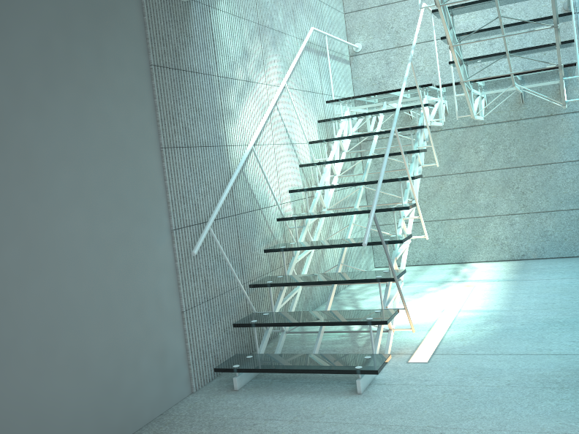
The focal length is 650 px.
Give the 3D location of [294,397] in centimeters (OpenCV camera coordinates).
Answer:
(2, 82, 299)

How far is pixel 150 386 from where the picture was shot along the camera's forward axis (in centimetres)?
293

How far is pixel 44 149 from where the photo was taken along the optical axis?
8.00ft

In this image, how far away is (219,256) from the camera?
356 cm

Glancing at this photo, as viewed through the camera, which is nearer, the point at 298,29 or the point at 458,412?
the point at 458,412

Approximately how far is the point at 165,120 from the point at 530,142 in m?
3.56

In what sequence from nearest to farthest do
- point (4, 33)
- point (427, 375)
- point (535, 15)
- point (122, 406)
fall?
point (4, 33) < point (122, 406) < point (427, 375) < point (535, 15)

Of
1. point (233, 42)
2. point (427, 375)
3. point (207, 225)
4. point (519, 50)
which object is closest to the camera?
point (427, 375)

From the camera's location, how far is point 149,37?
310cm

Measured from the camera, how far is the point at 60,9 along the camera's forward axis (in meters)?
2.57

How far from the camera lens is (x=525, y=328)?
3.62 m

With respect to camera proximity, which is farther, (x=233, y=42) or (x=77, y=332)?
(x=233, y=42)

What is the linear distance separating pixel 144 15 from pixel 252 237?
57.5 inches

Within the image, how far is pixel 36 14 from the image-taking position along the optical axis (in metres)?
2.45

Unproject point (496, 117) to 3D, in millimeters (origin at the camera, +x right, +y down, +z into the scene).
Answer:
(1800, -861, 5604)

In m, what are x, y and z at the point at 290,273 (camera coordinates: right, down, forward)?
(0.01, 0.33, 3.86)

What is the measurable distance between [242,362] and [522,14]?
3940 mm

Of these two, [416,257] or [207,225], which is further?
[416,257]

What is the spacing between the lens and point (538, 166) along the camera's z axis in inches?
217

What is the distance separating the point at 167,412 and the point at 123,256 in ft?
2.49

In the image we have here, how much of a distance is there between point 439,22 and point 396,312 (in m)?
3.40

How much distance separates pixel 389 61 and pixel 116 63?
3554 millimetres

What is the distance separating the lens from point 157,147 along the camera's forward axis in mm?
3115
